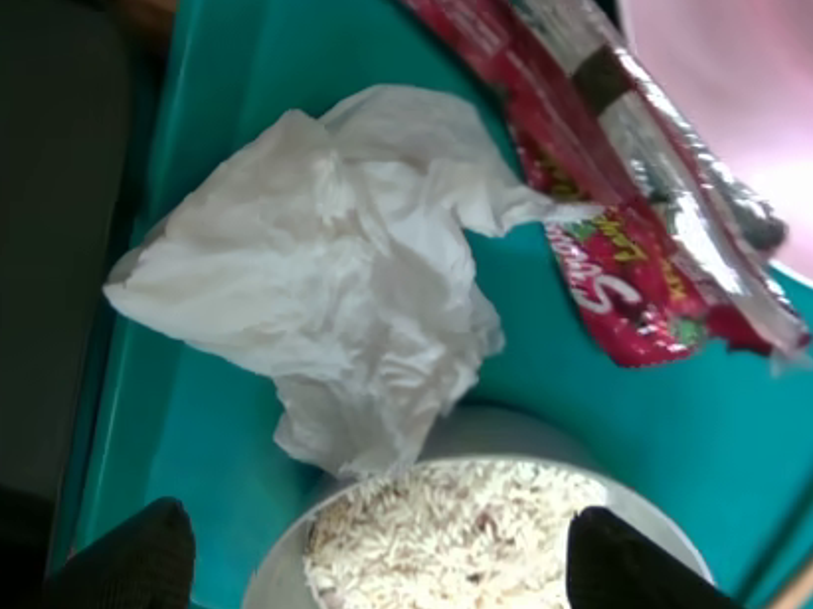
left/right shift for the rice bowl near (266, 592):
1.3 inches to the left
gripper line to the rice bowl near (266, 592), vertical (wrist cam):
3.0 inches down
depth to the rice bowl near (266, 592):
6.9 inches
